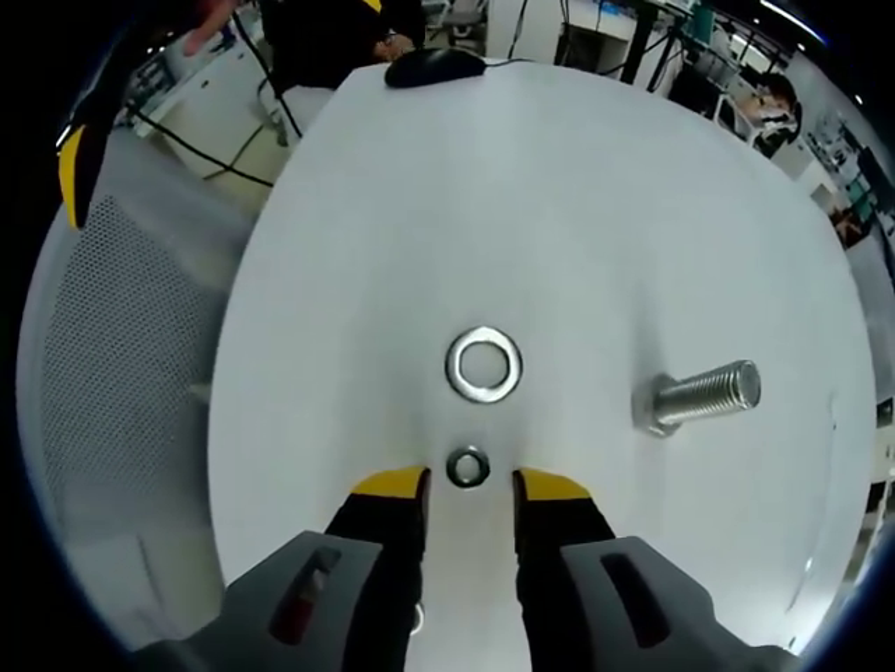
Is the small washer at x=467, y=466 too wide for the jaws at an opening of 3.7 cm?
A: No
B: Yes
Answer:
A
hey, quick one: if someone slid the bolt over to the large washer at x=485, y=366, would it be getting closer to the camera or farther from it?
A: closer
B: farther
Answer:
B
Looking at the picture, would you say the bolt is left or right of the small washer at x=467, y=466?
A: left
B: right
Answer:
B
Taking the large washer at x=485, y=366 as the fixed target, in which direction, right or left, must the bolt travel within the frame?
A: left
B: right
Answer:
A
